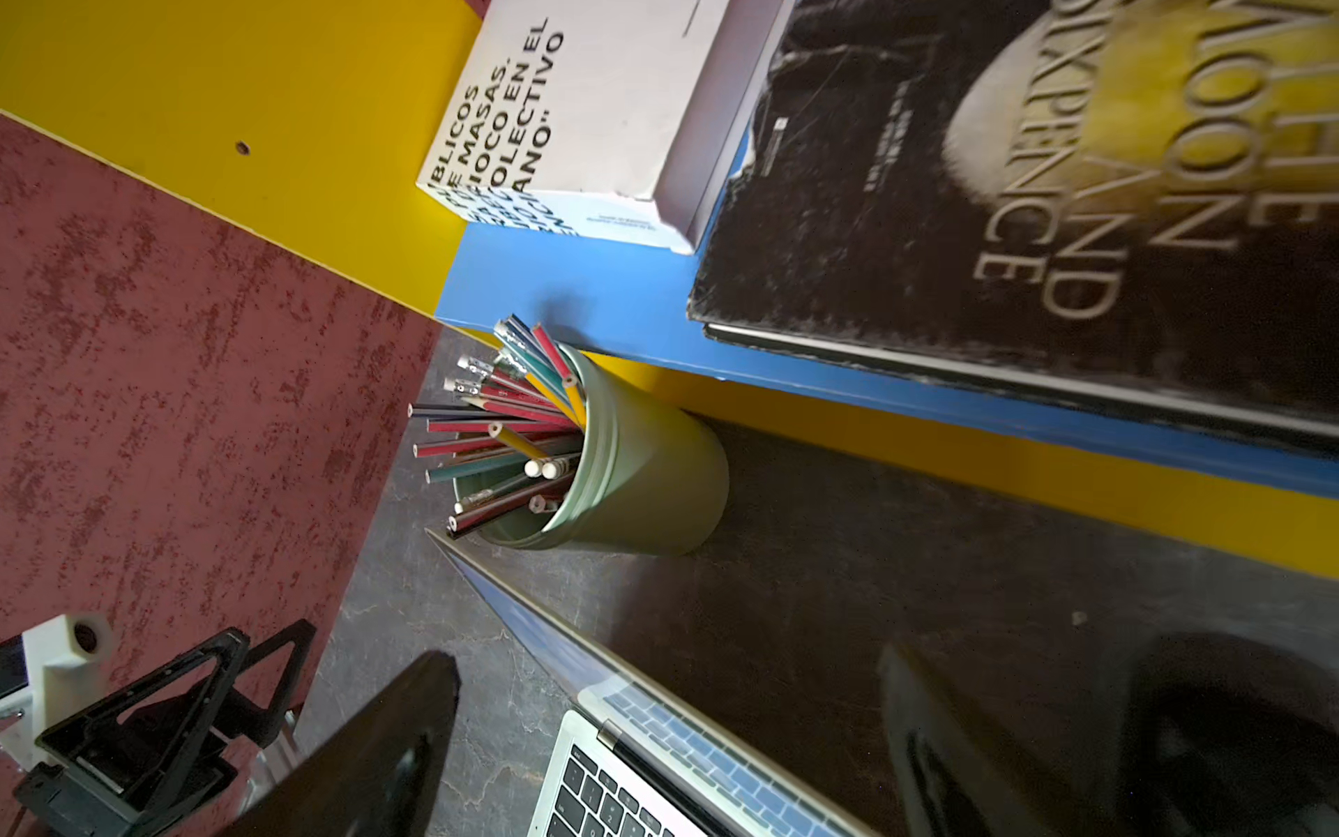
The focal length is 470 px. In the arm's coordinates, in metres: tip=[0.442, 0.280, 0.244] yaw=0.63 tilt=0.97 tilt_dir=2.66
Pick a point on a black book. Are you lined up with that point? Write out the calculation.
Black book: pixel (1015, 217)
Where the gripper would land if lowered vertically: (876, 630)
Gap right in the picture ~ 0.085 m
Gap up in the picture ~ 0.114 m
Picture right, in the arm's axes = (cos(yaw), sin(yaw)) = (cos(0.63), sin(0.63)) = (0.808, 0.589)
Picture up, in the arm's axes = (-sin(yaw), cos(yaw)) = (-0.589, 0.808)
Move = gap right * picture right + gap up * picture up = 0.085 * (0.808, 0.589) + 0.114 * (-0.589, 0.808) = (0.002, 0.142) m
Goal = tip + move = (0.442, 0.280) + (0.002, 0.142) = (0.444, 0.422) m
Distance to move = sqrt(0.002**2 + 0.142**2) = 0.142 m
Lined up (within 0.02 m)? 0.142 >= 0.02, so no
